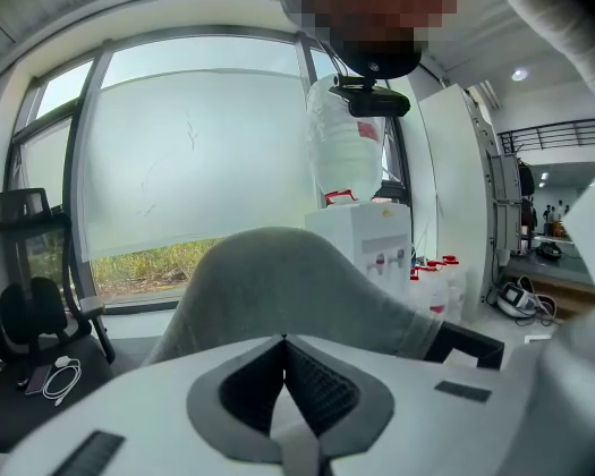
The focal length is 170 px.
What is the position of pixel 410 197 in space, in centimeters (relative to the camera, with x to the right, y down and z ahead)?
(104.8, -38.1, 144.1)

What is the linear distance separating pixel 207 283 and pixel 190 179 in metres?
0.890

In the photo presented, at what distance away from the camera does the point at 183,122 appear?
0.827 meters

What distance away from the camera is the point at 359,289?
319mm

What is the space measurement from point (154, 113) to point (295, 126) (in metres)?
0.945

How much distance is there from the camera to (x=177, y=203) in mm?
852

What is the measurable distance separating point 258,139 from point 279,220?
543mm

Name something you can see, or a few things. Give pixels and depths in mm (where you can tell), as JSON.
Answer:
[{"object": "black office chair", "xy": [24, 298]}, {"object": "water dispenser", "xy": [360, 231]}, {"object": "grey backrest", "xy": [281, 289], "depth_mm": 304}]

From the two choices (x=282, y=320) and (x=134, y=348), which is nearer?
(x=282, y=320)

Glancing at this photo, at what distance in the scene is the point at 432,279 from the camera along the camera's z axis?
859 millimetres

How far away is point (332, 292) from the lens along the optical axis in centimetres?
31.9

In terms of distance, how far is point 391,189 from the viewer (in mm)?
1411

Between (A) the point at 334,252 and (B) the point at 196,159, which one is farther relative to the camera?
(B) the point at 196,159

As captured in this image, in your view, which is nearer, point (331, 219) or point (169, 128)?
point (331, 219)

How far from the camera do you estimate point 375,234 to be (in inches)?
19.05

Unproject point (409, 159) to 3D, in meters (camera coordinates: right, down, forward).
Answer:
(1.038, -0.732, 1.388)

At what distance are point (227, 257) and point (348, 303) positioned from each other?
0.807ft

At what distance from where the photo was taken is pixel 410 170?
1399 millimetres
